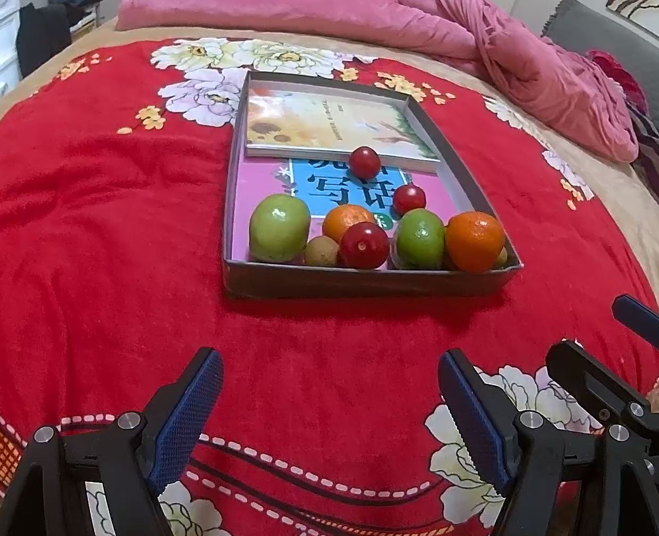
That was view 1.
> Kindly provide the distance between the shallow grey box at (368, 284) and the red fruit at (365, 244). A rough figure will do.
3 cm
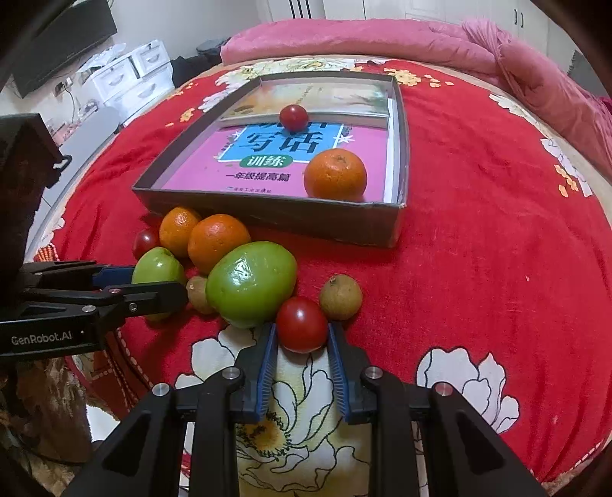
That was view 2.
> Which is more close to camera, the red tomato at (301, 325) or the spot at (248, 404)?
the spot at (248, 404)
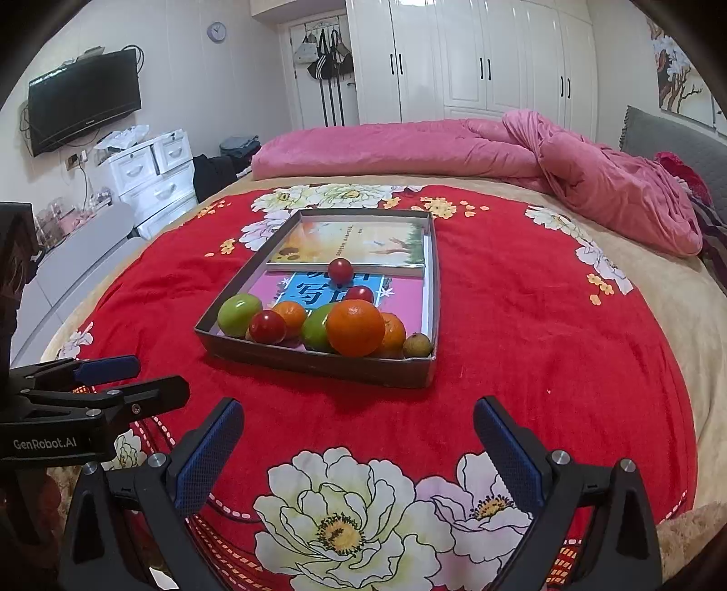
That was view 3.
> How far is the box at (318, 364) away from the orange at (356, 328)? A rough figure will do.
5 cm
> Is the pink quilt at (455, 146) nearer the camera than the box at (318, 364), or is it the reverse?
the box
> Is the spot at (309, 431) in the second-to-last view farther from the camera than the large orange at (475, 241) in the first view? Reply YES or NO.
NO
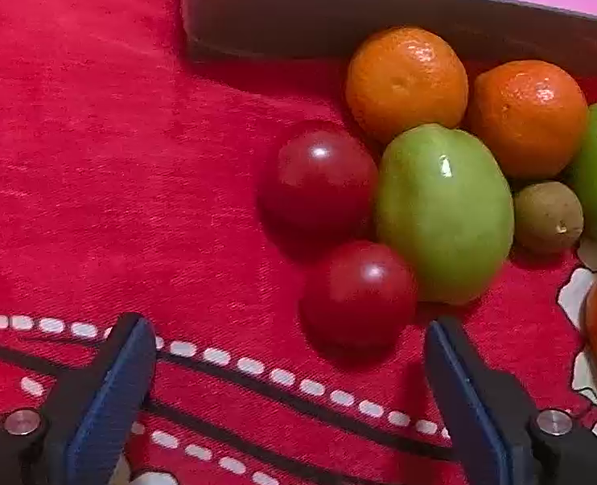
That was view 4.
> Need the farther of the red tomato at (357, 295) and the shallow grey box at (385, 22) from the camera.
the shallow grey box
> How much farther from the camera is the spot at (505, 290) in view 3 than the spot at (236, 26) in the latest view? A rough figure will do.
15 cm
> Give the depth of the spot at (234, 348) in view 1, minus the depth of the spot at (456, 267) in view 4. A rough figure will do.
6 cm
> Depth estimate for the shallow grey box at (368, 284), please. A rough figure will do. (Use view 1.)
21 cm
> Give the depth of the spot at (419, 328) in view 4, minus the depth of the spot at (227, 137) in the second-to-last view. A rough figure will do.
-176 cm
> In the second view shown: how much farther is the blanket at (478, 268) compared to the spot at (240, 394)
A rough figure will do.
5 cm
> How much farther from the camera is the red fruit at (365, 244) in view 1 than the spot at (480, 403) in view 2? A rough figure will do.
11 cm
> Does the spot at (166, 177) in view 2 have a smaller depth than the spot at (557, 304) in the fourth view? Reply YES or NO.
NO
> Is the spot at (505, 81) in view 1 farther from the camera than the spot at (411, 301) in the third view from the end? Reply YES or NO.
YES
